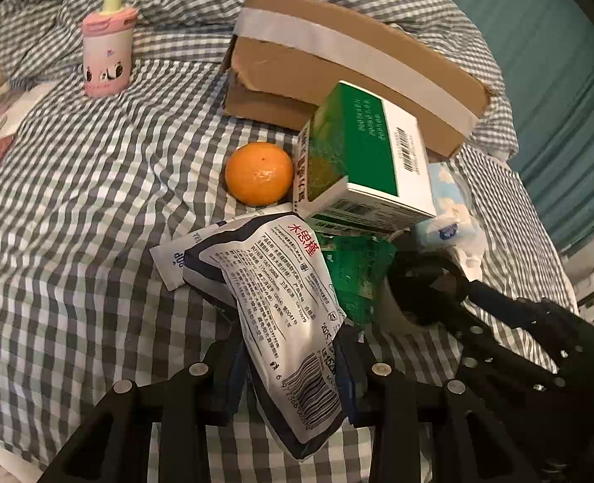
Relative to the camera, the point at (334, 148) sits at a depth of 15 centimeters.
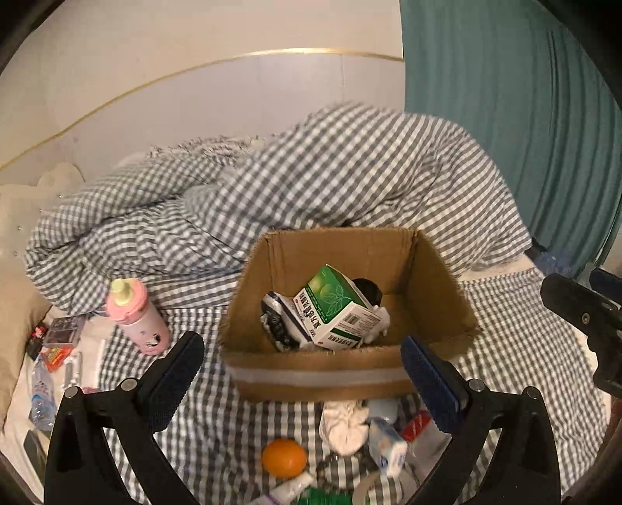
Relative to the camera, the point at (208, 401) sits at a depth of 30 centimeters.
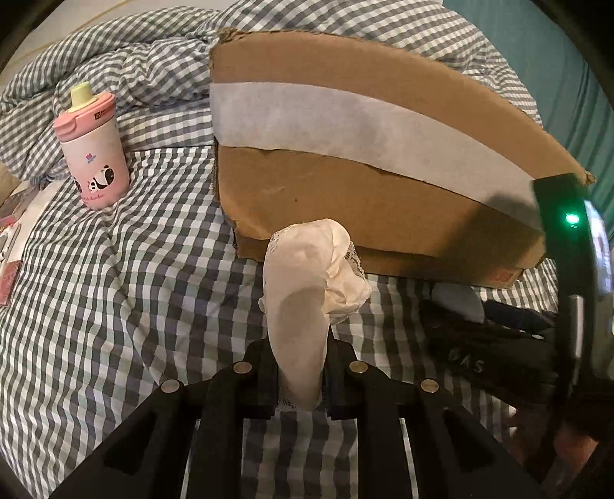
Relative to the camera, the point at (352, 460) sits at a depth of 10 centimeters.
